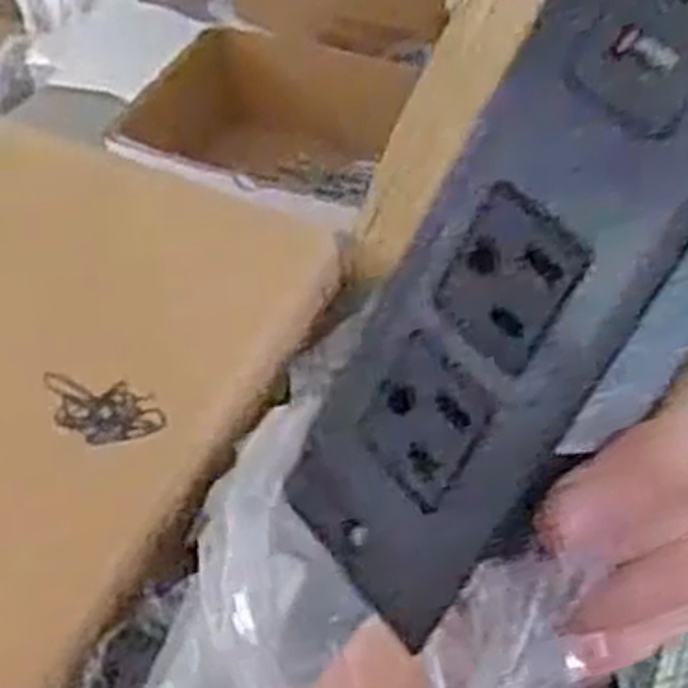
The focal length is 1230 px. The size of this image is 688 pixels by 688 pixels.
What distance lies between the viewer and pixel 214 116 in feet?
3.398

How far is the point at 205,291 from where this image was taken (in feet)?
1.845

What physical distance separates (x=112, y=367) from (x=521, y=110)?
0.334 metres

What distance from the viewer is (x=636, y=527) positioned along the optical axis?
0.831ft

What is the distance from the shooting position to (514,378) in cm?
23.0

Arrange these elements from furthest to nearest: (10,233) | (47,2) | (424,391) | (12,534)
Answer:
(47,2), (10,233), (12,534), (424,391)

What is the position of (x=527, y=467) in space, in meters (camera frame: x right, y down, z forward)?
(0.034, 0.023, 0.228)

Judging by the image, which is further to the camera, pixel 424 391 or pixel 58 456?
pixel 58 456

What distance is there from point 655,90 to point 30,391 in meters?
0.369

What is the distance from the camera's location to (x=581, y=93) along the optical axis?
0.741ft

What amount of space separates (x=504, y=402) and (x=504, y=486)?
0.052 ft

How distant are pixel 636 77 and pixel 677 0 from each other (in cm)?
1.4

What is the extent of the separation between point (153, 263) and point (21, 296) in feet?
0.200

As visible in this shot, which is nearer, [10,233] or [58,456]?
[58,456]

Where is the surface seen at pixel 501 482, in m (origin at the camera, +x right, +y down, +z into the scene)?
(0.030, 0.026, 0.232)

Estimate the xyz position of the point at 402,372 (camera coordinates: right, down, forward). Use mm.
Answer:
(12, 6, 249)

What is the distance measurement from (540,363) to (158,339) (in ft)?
1.120

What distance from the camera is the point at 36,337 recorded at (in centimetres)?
54.2

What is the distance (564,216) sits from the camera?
0.739 feet

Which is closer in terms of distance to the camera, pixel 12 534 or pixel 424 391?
pixel 424 391

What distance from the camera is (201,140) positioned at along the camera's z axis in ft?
3.408

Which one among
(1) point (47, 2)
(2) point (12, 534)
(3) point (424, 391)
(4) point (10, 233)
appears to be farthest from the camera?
(1) point (47, 2)

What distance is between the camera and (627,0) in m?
0.221
